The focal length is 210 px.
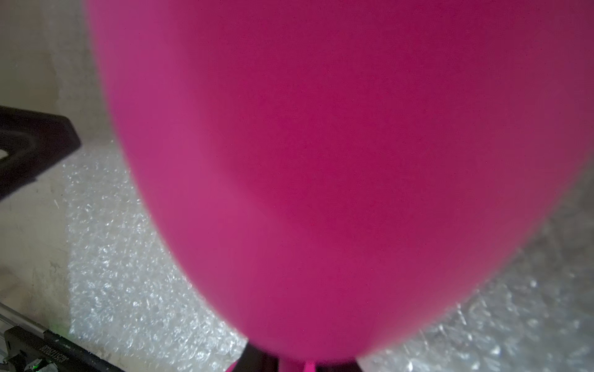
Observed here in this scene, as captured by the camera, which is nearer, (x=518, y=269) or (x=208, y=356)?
(x=518, y=269)

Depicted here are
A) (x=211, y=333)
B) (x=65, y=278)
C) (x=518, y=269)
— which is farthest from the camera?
(x=65, y=278)

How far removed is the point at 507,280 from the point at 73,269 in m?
0.324

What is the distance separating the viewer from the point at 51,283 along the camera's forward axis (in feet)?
0.717

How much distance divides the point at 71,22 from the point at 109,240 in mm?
153

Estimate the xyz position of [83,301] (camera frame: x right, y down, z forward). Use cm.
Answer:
(-20.6, 10.5, 20.2)

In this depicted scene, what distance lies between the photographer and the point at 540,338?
8.5cm

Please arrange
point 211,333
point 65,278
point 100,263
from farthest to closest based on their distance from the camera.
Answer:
point 65,278
point 100,263
point 211,333

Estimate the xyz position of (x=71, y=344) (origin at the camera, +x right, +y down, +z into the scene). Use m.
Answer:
(-0.241, 0.159, 0.223)

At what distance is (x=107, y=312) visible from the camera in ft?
0.623

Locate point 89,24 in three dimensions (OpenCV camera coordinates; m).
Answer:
(-0.141, -0.103, 0.142)

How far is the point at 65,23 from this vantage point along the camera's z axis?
0.151 meters

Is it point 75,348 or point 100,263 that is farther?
point 75,348

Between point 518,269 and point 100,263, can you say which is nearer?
point 518,269

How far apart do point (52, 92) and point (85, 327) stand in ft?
0.676

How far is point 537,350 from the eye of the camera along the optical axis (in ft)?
0.283

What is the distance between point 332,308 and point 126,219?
0.543 ft

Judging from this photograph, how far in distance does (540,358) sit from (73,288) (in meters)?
0.342

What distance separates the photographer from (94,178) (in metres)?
0.166

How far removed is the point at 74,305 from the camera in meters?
0.208

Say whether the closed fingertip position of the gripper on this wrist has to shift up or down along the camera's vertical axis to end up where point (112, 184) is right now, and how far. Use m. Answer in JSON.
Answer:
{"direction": "up", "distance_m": 0.051}

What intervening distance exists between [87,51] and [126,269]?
15.5 centimetres

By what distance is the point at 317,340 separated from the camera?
0.078 m

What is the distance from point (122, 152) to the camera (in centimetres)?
14.9

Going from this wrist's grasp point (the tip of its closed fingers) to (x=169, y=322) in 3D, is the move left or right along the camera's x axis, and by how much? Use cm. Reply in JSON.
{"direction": "left", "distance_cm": 9.9}

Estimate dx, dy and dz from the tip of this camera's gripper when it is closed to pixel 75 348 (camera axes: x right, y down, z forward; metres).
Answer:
(-0.234, 0.111, 0.126)

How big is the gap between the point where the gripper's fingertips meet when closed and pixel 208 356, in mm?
107
